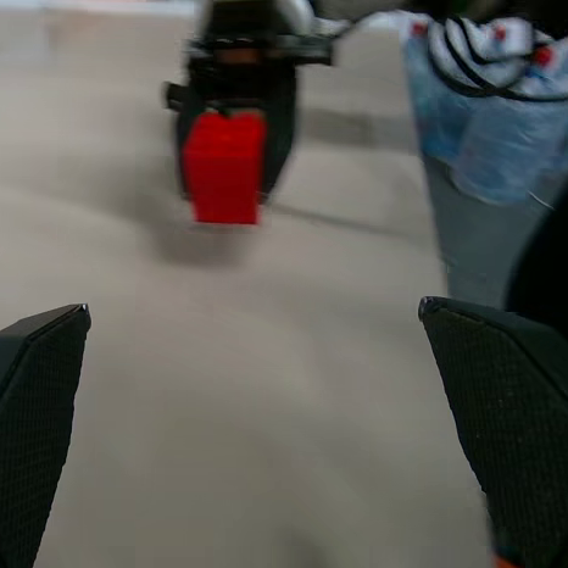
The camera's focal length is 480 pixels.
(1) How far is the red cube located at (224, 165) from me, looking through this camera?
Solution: 193 mm
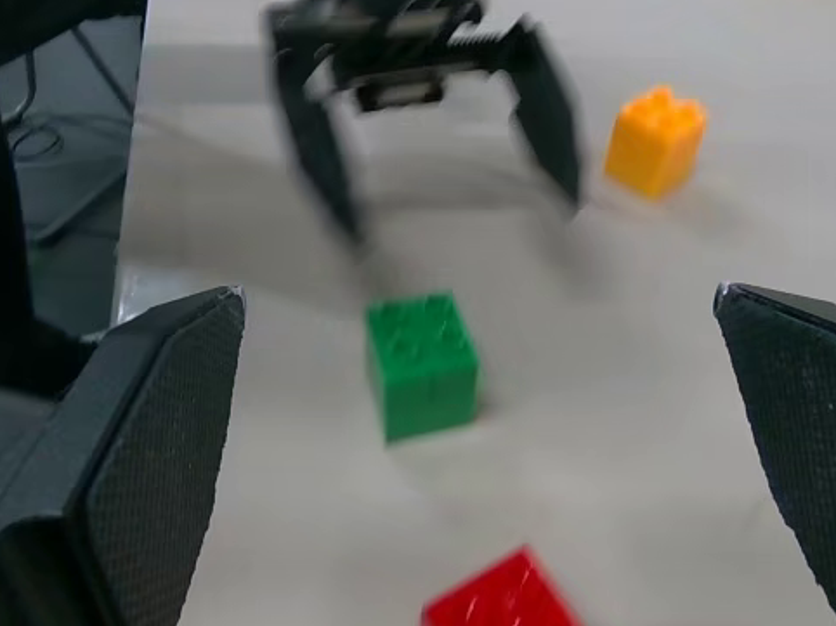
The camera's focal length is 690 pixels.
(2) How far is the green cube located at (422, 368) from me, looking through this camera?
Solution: 206 mm
